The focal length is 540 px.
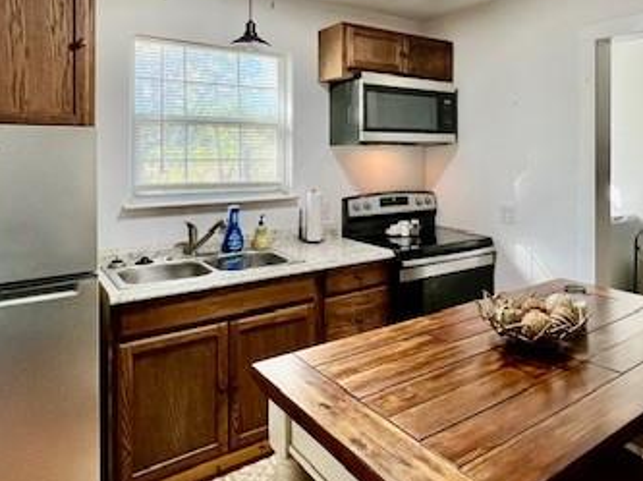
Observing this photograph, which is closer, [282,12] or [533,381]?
[533,381]

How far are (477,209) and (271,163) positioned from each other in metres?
1.38

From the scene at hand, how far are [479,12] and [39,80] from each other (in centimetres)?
248

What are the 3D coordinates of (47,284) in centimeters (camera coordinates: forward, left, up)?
(211, 93, -13)

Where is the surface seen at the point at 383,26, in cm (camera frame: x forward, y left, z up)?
(358, -44, 152)

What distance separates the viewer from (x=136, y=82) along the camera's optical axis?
9.48ft

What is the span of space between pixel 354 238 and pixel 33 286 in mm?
1808

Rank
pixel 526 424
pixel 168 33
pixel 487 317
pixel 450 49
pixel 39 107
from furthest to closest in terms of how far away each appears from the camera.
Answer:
pixel 450 49, pixel 168 33, pixel 39 107, pixel 487 317, pixel 526 424

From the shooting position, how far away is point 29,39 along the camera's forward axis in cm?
213

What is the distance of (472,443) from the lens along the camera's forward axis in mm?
1104

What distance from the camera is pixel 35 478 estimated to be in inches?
86.7

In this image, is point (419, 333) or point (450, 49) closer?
point (419, 333)

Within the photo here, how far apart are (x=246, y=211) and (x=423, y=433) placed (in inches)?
90.5

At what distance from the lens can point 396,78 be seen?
127 inches

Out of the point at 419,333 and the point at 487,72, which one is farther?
the point at 487,72

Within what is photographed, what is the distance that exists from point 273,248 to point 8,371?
1.38 metres

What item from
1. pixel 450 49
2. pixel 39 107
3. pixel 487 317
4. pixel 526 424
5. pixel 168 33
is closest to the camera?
pixel 526 424

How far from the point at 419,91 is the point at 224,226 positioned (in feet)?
4.82

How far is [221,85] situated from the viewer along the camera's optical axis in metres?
3.14

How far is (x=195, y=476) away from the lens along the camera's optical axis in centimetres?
259

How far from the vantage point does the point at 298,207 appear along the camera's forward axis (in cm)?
344

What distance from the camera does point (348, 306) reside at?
2.84 m

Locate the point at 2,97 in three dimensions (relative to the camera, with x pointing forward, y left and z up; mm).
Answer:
(2127, 1140, 543)
